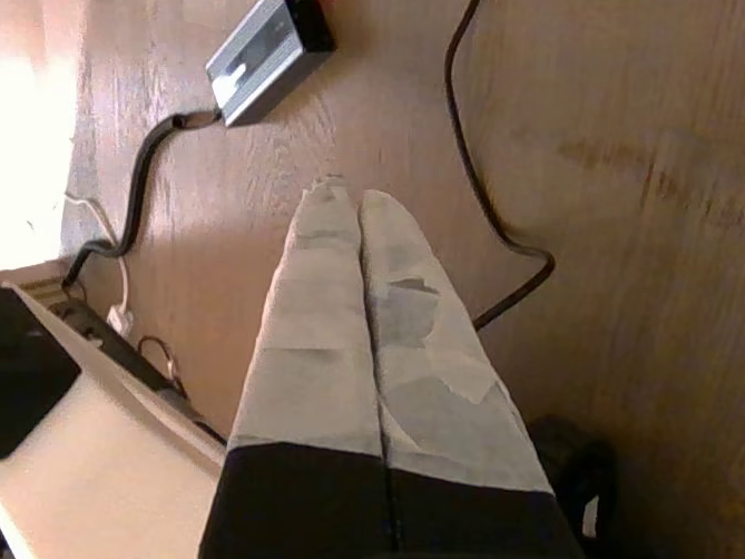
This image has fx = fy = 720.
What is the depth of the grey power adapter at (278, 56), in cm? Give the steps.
Real size ≈ 11.4 cm
Edges: (242, 20), (302, 81)
Apparent size = √((302 − 242)² + (81 − 20)²) = 86 px
Depth = focal length × real size / apparent size = 720 × 11.4 / 86 = 95.4 cm
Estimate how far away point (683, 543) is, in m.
0.639
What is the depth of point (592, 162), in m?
0.635
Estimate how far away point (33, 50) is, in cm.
172.5
